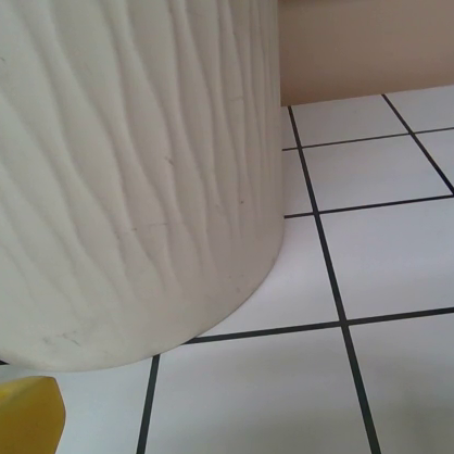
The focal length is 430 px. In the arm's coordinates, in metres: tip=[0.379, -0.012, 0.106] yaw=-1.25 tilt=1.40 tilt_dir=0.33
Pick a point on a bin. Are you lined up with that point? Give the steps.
Bin: at (78, 159)
Going straight down, the gripper lands: below the picture
Gap right in the picture ≈ -0.061 m
Gap up in the picture ≈ 0.078 m
Picture right, in the arm's axes = (cos(yaw), sin(yaw)) = (cos(-1.25), sin(-1.25)) = (0.315, -0.949)
Picture up, in the arm's axes = (-sin(yaw), cos(yaw)) = (0.949, 0.315)
Move = gap right × picture right + gap up × picture up = -0.061 × (0.315, -0.949) + 0.078 × (0.949, 0.315) = (0.055, 0.082) m
New position = tip + move = (0.379, -0.012) + (0.055, 0.082) = (0.434, 0.070) m
Distance to move = √(0.055² + 0.082²) = 0.099 m
Lined up (within 0.02 m)? 0.099 ≥ 0.02, so no
